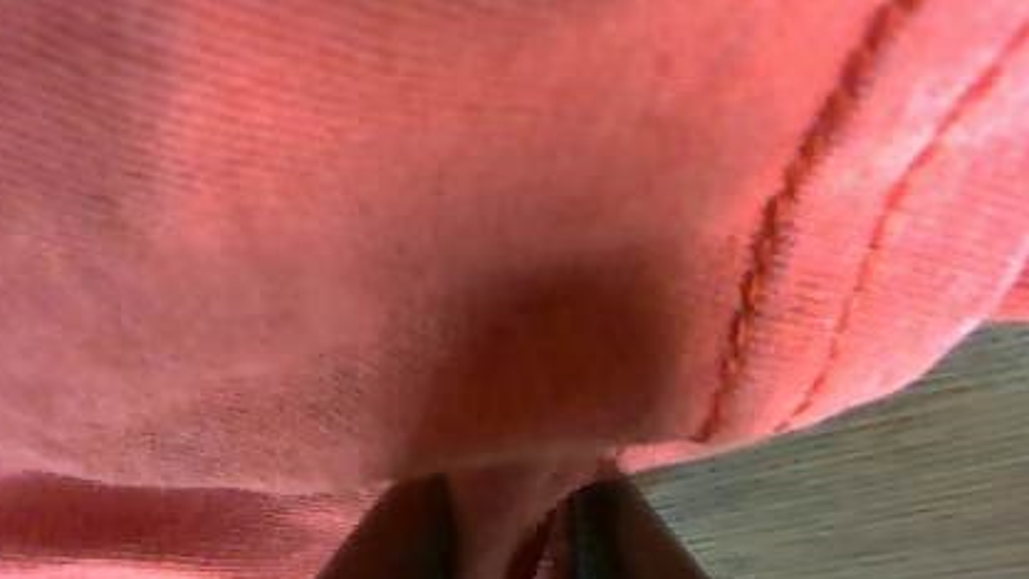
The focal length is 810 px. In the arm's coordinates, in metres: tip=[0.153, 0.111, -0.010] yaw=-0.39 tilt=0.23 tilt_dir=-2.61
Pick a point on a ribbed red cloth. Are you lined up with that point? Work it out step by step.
Ribbed red cloth: pixel (372, 122)
Spot straight below the gripper: (508, 497)
Offset right in the picture ≈ -0.011 m
Offset up in the picture ≈ 0.051 m
Picture right, in the arm's axes = (cos(yaw), sin(yaw)) = (cos(-0.39), sin(-0.39)) = (0.925, -0.380)
Picture up, in the arm's axes = (-sin(yaw), cos(yaw)) = (0.380, 0.925)
Move = offset right × picture right + offset up × picture up = -0.011 × (0.925, -0.380) + 0.051 × (0.380, 0.925) = (0.009, 0.051) m
Goal = tip + move = (0.153, 0.111) + (0.009, 0.051) = (0.162, 0.162) m
Length of the move = √(0.009² + 0.051²) = 0.052 m
Lined up (within 0.02 m)? 0.052 ≥ 0.02, so no
